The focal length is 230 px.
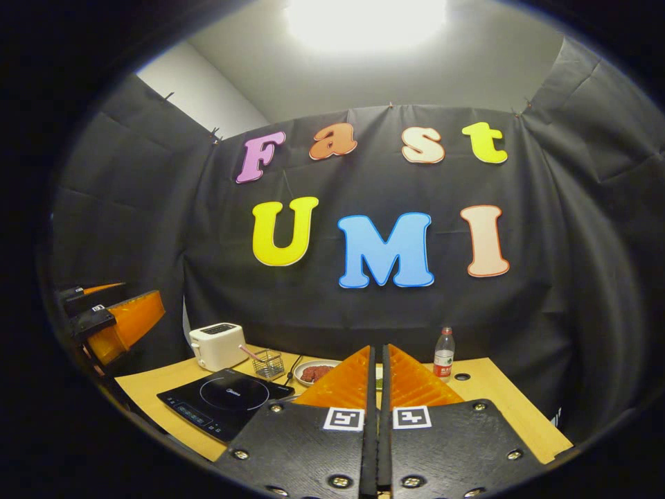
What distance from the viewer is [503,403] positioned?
309 mm

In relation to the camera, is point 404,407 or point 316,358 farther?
point 316,358

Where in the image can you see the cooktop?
(226, 402)

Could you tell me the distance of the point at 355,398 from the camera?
2.99 inches

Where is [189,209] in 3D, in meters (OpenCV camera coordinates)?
(-0.789, -0.240, 1.010)

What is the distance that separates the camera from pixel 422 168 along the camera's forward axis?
0.79 meters

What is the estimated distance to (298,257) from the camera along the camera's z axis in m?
0.89

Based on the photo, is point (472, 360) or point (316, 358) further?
point (316, 358)

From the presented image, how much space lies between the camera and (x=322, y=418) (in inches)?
2.28

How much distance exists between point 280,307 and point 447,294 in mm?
663

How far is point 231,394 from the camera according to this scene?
1.432ft

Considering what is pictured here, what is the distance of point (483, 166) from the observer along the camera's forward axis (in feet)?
2.29

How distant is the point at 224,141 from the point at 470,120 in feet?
4.45

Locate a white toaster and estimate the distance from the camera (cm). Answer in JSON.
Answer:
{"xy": [217, 345], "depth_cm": 63.8}

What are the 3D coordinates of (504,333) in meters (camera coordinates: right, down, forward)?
(0.615, 0.359, 0.582)

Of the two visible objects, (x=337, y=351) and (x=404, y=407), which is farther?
(x=337, y=351)

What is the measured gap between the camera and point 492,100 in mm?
1329

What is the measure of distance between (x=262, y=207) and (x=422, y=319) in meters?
0.86

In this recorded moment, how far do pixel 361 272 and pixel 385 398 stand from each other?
0.74 m
